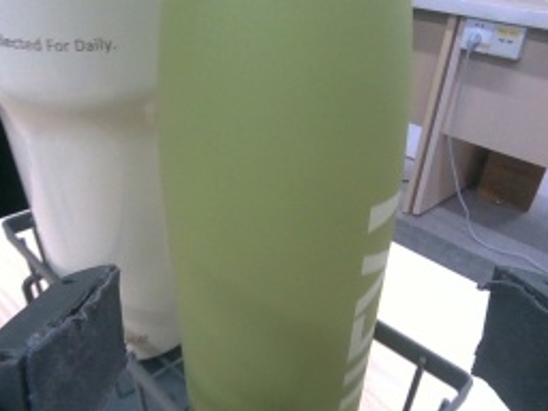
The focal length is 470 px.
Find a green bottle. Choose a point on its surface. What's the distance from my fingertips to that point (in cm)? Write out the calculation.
Where the fingertips would meet: at (296, 292), depth ≈ 11.2 cm
Green bottle: at (285, 112), depth ≈ 10.0 cm
Ahead = object depth − fingertip depth = 10.0 − 11.2 = -1.2 cm
Right of the fingertips ≈ -0.3 cm
Down from the fingertips ≈ -4.0 cm
Total distance = √(ahead² + right² + down²) = √((-1.2)² + (-0.3)² + (-4.0)²) = 4.2 cm
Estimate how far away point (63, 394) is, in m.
0.075
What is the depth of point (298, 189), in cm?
10.7
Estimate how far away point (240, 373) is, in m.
0.144
